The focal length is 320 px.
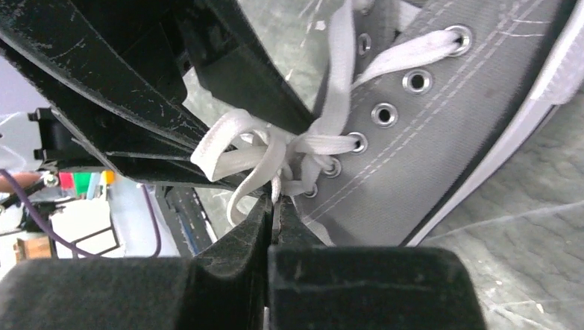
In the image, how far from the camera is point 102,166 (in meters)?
0.438

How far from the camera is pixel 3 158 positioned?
1.188 ft

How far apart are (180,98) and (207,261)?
0.133 metres

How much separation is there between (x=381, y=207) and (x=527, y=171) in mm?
58

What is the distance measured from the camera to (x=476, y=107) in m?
0.104

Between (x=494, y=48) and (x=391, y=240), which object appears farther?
(x=391, y=240)

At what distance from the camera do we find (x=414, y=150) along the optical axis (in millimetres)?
116

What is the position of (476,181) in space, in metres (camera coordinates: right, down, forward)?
(0.070, 0.006, 0.122)

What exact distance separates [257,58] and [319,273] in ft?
0.417

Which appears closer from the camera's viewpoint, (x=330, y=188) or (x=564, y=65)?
(x=564, y=65)

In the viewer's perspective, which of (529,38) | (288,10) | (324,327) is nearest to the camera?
(324,327)

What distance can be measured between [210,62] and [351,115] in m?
0.078

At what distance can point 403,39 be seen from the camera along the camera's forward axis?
10.5cm

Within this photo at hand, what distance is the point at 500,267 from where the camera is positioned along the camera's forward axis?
137 millimetres

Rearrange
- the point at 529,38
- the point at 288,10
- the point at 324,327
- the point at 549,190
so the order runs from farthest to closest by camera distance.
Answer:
the point at 288,10
the point at 549,190
the point at 529,38
the point at 324,327

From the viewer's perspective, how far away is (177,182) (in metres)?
0.155

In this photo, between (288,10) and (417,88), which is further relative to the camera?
(288,10)

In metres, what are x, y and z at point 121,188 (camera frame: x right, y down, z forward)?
(-0.405, 0.056, 0.761)

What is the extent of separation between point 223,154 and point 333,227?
0.059 metres

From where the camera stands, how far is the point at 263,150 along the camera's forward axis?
12.6 cm

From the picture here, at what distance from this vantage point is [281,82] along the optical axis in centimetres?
15.0

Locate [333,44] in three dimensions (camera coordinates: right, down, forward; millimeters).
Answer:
(15, -44, 116)

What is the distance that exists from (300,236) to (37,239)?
325.1 cm
